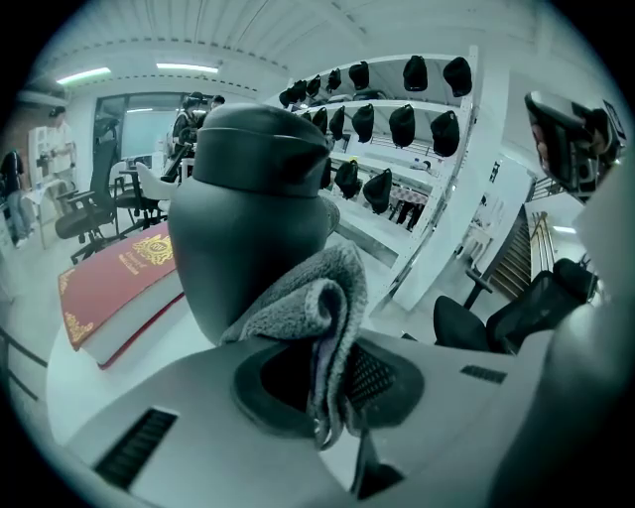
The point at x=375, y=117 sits 35.9 inches from the camera.
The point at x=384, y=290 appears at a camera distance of 38.2 inches.
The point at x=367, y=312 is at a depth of 42.8 inches.
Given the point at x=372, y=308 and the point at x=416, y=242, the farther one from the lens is the point at x=372, y=308.
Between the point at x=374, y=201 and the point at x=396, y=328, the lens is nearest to the point at x=374, y=201.
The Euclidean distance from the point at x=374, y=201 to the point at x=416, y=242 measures 13.3 inches.
